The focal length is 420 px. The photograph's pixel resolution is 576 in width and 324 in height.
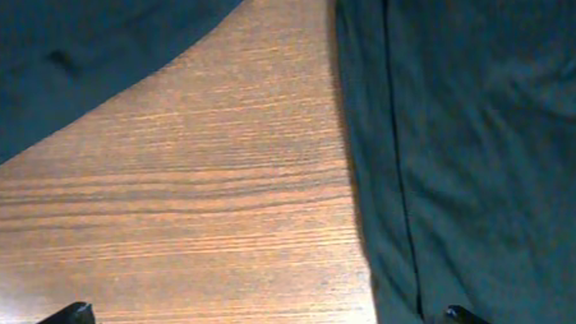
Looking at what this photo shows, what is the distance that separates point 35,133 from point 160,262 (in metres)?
0.127

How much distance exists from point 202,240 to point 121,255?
0.059 metres

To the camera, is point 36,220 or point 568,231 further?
point 36,220

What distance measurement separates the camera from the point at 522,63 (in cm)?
26.3

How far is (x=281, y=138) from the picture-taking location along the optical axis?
10.86 inches

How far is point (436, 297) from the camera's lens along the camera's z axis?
0.879 ft

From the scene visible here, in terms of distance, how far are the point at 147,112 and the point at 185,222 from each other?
80 millimetres

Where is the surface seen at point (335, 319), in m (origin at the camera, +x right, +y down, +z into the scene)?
(0.031, 0.105, 0.275)

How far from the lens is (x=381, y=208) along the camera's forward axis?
27.1 cm

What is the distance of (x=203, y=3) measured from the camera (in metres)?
0.272

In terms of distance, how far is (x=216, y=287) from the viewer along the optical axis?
0.279 metres

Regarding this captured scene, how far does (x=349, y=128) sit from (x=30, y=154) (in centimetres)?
22.4

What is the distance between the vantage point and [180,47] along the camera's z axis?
0.276 metres

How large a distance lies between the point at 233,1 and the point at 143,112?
9.5 centimetres

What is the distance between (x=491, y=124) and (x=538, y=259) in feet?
0.295

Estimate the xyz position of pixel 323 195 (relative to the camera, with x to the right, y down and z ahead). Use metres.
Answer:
(0.023, 0.023, 0.275)

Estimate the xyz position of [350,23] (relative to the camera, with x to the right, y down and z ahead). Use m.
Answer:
(0.039, -0.088, 0.269)

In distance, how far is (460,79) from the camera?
0.874 ft

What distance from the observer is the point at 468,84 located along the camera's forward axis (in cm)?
26.6
